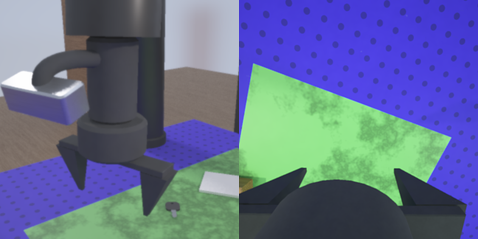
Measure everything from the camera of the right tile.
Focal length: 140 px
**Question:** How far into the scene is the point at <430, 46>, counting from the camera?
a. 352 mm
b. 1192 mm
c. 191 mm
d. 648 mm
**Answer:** c

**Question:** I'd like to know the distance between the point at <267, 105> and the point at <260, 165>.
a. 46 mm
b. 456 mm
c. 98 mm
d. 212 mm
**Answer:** c

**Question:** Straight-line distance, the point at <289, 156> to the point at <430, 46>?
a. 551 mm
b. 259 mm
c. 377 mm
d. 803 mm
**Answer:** b

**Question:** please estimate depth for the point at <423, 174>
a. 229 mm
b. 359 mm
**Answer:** a

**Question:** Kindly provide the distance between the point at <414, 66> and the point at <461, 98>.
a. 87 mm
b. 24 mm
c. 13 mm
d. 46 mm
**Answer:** a

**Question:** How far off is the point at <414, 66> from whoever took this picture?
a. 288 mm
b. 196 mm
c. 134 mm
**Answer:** b

